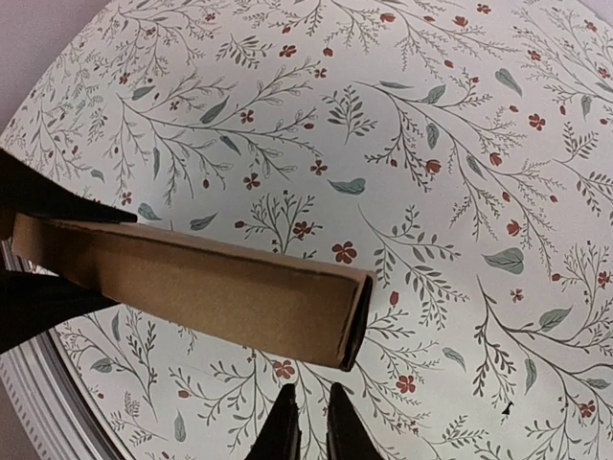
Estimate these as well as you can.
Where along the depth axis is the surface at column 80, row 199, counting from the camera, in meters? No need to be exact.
about 0.10 m
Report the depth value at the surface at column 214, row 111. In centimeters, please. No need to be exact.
about 28 cm
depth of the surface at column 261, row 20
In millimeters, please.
about 299 mm
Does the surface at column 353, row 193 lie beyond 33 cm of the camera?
no
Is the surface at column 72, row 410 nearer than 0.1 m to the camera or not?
no
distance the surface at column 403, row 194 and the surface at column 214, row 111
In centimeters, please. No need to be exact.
about 18 cm
